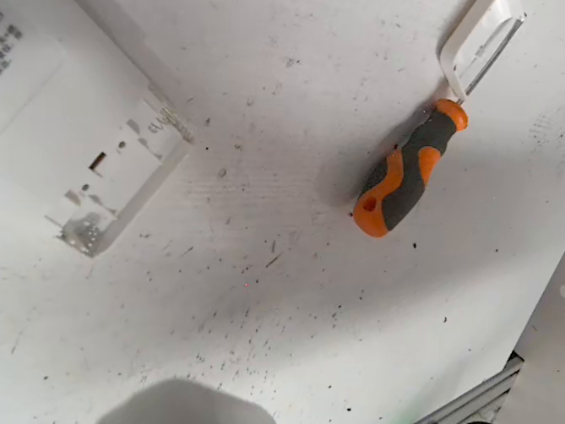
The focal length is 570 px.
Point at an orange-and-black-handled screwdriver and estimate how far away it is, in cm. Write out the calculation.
Pixel: (399, 178)
Edge pixels: (362, 229), (457, 103)
Apparent span = √((457 − 362)² + (229 − 103)²) = 158 px
Actual span ≈ 8.1 cm
Distance from the camera = focal length × actual span ÷ apparent span = 570 × 8.1 ÷ 158 = 29.2 cm
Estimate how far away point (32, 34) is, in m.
0.136
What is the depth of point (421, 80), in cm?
29.3
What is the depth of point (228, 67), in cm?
20.5
